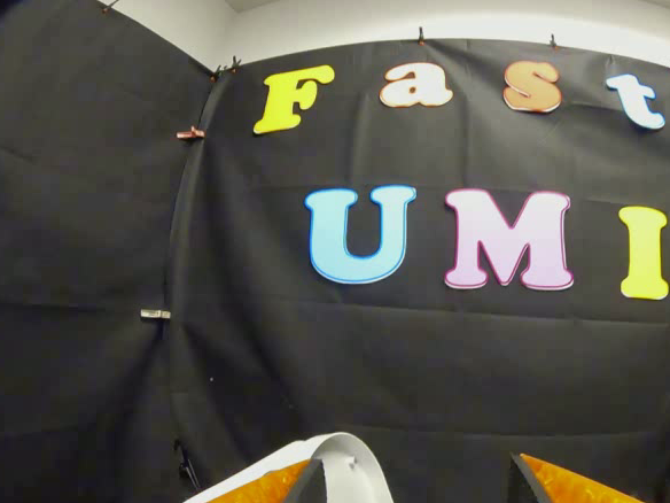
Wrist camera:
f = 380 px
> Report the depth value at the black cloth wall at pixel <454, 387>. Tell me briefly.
The black cloth wall at pixel <454, 387> sits about 81.7 centimetres away.
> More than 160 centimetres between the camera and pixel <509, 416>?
no
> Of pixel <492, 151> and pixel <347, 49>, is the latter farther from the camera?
yes
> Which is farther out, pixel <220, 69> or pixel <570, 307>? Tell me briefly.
Pixel <220, 69> is further away.
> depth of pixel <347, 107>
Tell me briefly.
I'd say 125.6 centimetres.
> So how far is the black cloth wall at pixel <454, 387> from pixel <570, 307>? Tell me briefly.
Roughly 37.7 centimetres.
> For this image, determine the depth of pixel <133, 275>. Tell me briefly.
Pixel <133, 275> sits about 108.3 centimetres away.
